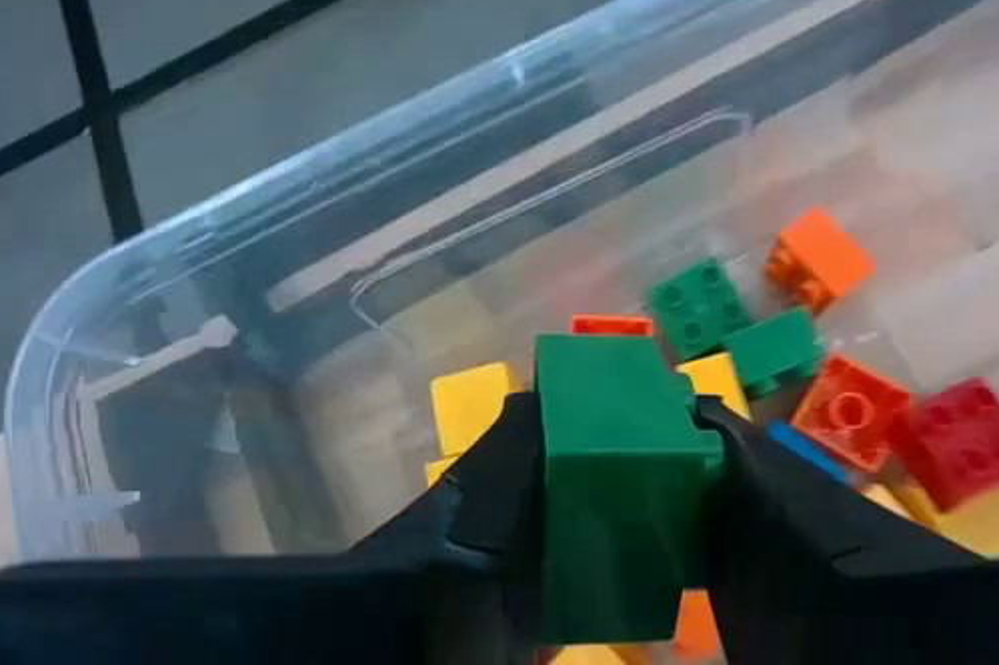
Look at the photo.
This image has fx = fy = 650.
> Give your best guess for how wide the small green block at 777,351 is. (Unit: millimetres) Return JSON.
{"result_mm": 31}
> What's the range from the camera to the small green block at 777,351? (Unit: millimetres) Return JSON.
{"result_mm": 235}
